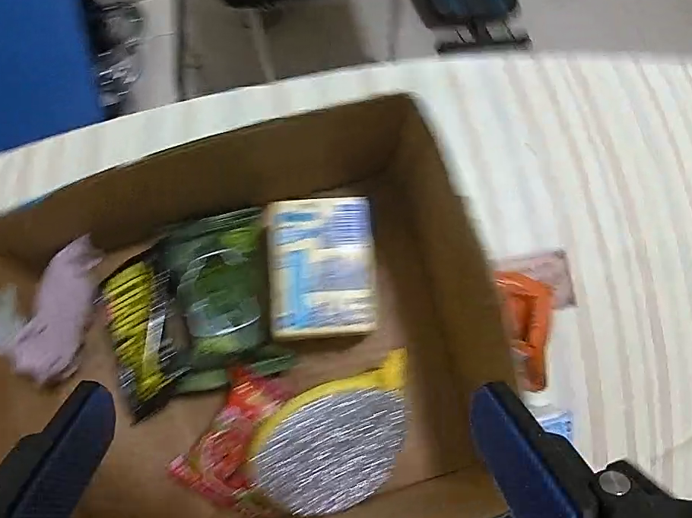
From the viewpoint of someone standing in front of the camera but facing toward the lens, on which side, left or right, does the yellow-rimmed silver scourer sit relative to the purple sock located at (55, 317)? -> left
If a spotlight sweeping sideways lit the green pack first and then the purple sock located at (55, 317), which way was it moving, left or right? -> left
